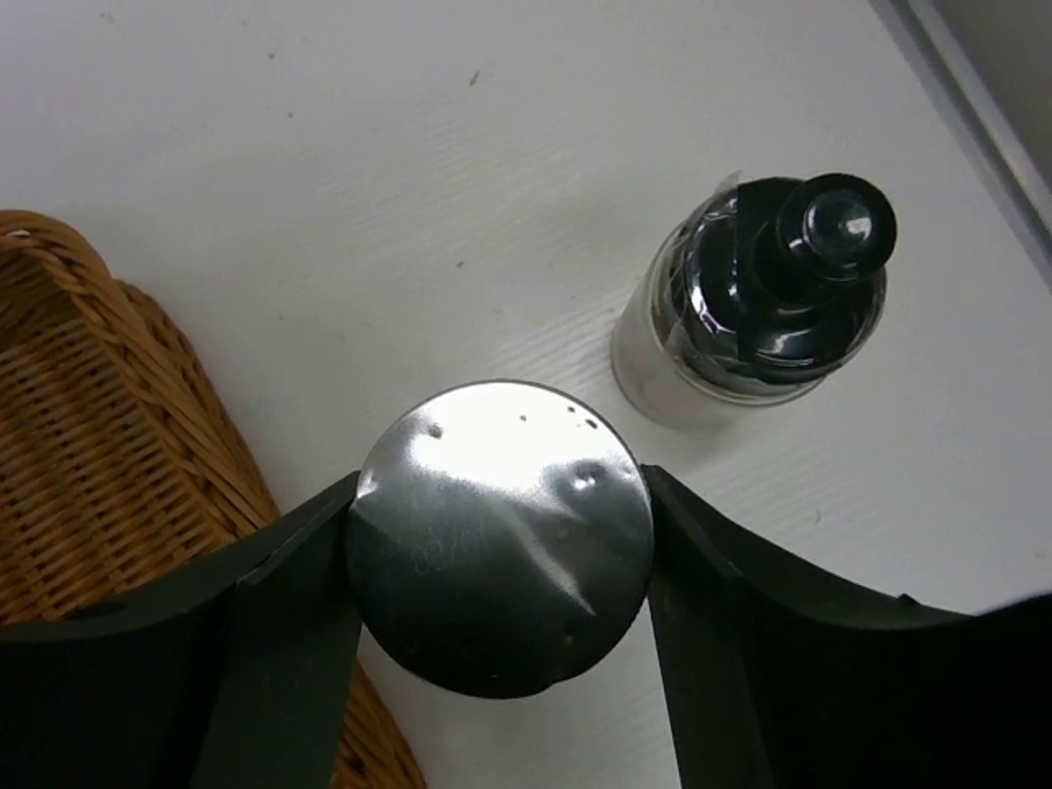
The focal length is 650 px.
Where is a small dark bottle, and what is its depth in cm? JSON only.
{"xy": [765, 296], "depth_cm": 15.5}
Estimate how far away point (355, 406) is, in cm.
27.4
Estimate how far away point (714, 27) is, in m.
0.301
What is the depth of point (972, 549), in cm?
26.4
